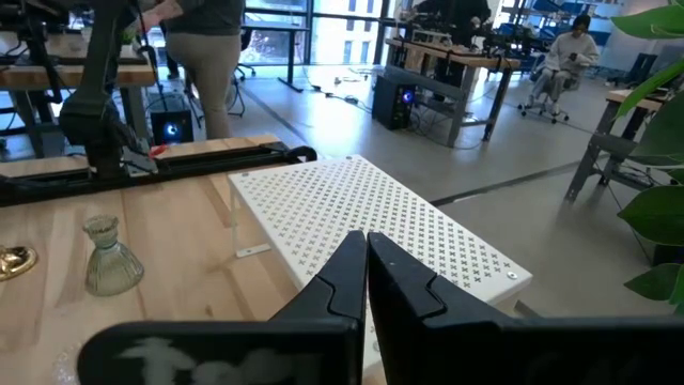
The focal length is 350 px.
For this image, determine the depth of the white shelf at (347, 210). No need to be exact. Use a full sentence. Measured from the camera, the white shelf at (347, 210) is 427mm away.
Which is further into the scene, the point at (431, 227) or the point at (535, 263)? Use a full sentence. For the point at (431, 227) versus the point at (535, 263), the deeper object is the point at (535, 263).
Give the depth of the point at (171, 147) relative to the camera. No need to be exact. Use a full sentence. As far as I can tell, the point at (171, 147) is 820mm from the camera.
